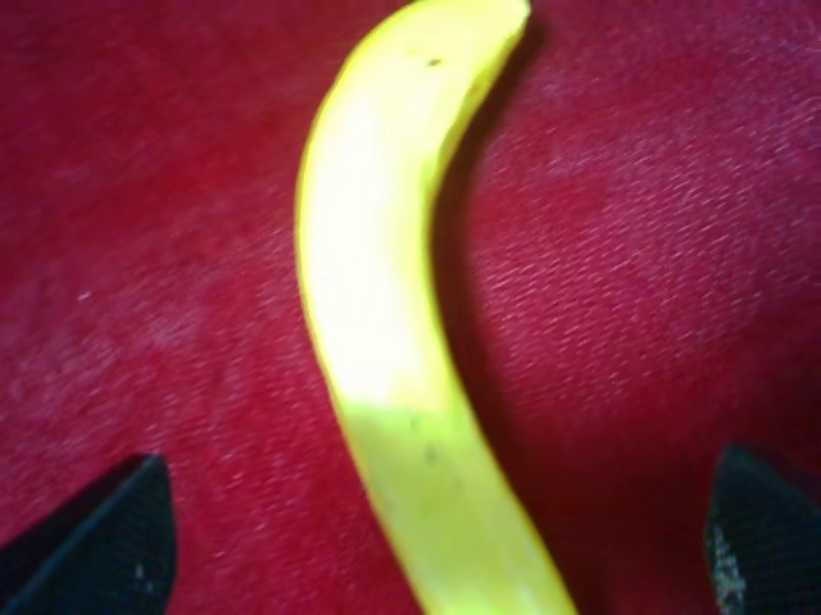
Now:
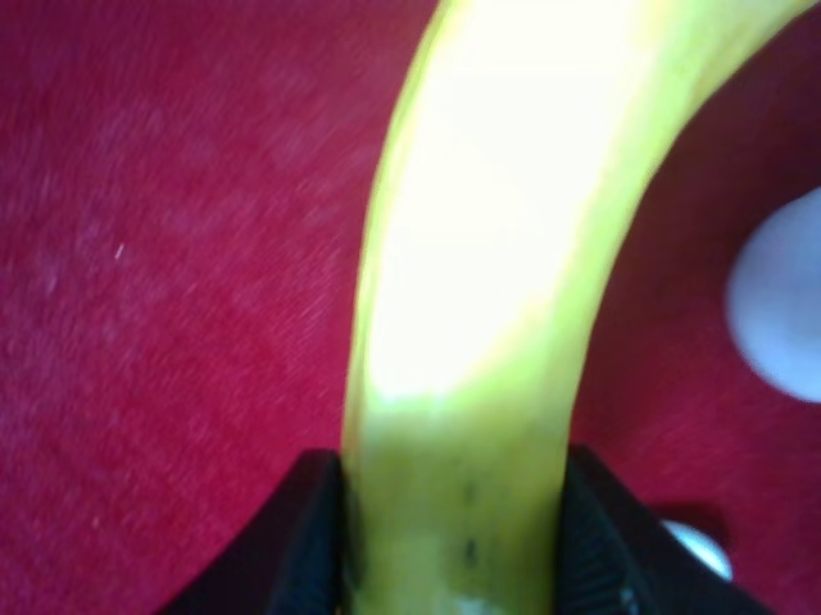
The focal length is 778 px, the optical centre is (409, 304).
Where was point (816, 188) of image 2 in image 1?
out of view
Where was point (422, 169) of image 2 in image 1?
moved
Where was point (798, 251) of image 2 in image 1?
out of view
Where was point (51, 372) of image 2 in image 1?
[250, 265]
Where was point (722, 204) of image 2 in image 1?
out of view
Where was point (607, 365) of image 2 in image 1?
out of view
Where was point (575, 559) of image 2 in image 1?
on the gripper
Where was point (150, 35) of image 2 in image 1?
out of view
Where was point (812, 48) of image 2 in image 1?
out of view
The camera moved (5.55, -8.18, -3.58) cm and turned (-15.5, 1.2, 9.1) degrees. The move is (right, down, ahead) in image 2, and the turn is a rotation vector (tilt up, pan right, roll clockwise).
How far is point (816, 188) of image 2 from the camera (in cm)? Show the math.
In image 1: out of view, so can't triangulate
Depth ≈ 23.7 cm
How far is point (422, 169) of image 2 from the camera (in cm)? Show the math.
In image 1: it moved, so can't triangulate
Depth ≈ 9.0 cm
